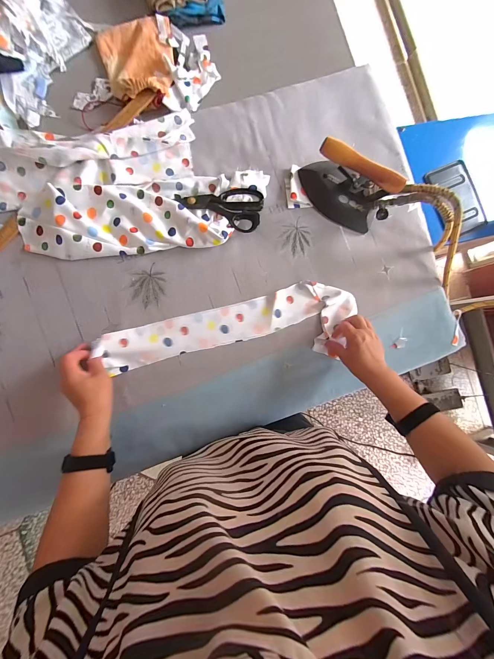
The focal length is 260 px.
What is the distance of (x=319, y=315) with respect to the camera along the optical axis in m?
0.586

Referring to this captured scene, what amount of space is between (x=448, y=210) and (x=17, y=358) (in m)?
0.900

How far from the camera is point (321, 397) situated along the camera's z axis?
0.583 metres

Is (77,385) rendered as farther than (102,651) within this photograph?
Yes

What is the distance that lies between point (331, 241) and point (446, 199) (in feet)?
0.719

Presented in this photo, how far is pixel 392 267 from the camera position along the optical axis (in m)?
0.607

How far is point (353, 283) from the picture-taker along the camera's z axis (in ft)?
1.979

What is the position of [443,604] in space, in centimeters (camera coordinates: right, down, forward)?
(13.1, 18.3, 17.4)

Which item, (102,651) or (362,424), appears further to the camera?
(362,424)

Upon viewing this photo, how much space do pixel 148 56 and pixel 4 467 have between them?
89.4 cm

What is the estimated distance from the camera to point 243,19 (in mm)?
614

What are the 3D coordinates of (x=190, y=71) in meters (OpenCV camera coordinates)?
(-0.125, -0.570, 0.578)

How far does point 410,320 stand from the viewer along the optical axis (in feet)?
1.988

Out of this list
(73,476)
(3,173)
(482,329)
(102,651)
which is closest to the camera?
(102,651)

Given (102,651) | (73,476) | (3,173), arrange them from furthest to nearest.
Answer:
(3,173) > (73,476) > (102,651)

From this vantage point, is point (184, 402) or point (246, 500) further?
point (184, 402)

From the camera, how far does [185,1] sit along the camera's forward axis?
571 millimetres

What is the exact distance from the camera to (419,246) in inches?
24.11

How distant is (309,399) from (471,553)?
359mm

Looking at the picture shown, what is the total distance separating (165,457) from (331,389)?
1.259 feet

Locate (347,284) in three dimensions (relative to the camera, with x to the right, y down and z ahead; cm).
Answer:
(22.9, -10.3, 59.8)

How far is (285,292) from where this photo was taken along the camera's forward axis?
22.74 inches

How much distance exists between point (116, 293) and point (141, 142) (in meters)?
0.320
